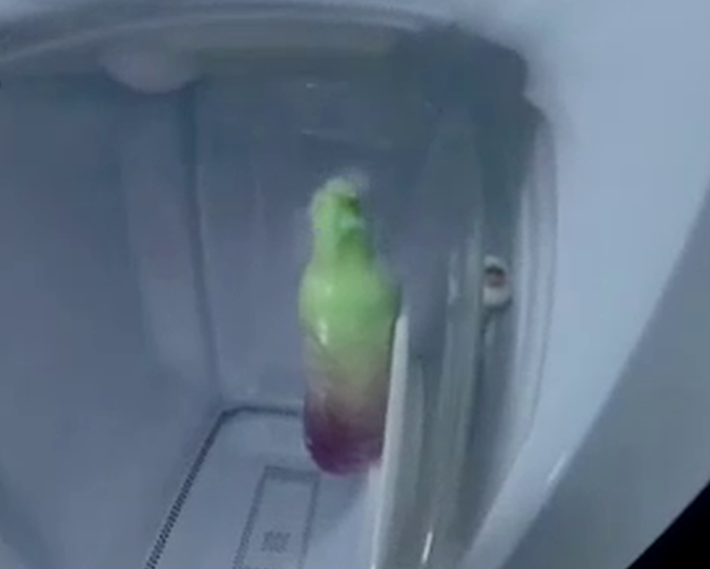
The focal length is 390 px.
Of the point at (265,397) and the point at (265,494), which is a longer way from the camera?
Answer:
the point at (265,397)
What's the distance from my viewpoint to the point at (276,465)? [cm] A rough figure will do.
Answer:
33 cm
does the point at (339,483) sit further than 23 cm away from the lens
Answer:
yes
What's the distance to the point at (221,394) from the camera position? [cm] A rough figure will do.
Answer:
35 cm
